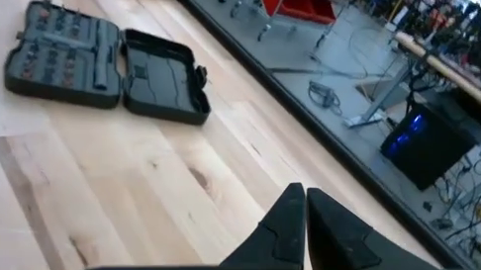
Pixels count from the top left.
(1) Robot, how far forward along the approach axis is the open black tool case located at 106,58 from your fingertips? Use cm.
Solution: 25.3
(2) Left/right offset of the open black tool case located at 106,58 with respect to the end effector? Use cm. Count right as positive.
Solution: -19.1
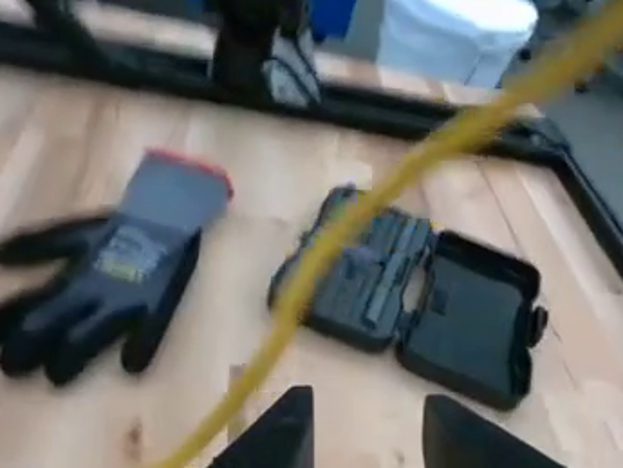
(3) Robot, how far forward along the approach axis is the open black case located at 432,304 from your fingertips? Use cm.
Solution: 32.2
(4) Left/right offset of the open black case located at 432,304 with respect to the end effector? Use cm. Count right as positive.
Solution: 7.6
